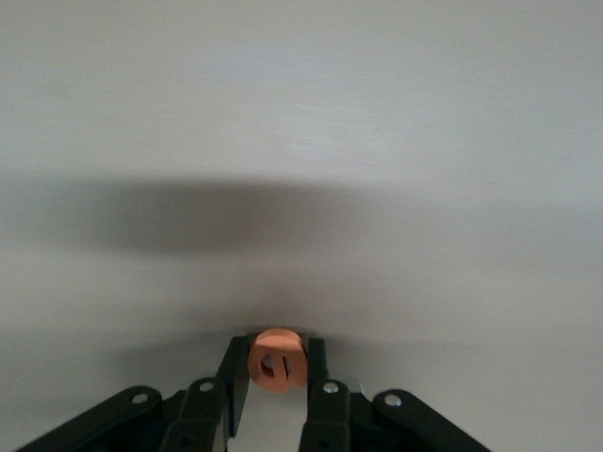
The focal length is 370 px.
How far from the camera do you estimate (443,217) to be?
16.0cm

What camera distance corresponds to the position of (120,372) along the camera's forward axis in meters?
0.162

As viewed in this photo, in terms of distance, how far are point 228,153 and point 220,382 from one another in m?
0.088

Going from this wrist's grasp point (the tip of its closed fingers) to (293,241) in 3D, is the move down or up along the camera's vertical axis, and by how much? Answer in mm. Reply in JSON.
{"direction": "up", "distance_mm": 54}

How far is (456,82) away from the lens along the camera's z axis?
0.152 m

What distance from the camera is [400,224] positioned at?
6.29 inches

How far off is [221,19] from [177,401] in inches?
5.59

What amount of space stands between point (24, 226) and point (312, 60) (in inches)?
5.46

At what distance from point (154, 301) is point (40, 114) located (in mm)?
89

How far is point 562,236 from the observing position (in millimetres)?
164

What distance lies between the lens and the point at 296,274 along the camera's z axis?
0.527 feet

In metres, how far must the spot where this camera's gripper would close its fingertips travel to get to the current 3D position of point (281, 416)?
0.029

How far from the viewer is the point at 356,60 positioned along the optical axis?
149 mm

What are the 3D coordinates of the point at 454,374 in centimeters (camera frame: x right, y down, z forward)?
(7.1, 7.0, 17.1)

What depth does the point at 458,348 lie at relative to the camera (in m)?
0.170

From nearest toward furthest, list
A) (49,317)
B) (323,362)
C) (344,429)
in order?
(344,429)
(323,362)
(49,317)

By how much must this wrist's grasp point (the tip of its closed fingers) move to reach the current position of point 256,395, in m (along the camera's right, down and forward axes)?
(-0.011, 0.017, 0.003)

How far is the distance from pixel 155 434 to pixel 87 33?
0.148 meters

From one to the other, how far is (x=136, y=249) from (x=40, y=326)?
2.19 inches

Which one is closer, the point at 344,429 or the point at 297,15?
the point at 344,429

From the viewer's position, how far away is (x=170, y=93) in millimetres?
147

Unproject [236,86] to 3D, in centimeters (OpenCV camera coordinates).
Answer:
(-2.7, -5.8, 14.8)

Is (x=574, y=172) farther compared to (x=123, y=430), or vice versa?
(x=574, y=172)

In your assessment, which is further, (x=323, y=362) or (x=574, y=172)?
(x=574, y=172)

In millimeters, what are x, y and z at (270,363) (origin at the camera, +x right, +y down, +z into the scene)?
(-14, 56, 149)

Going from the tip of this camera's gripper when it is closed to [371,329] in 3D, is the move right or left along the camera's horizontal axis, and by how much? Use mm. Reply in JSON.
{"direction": "right", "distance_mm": 42}

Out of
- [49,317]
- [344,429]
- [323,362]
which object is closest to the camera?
[344,429]
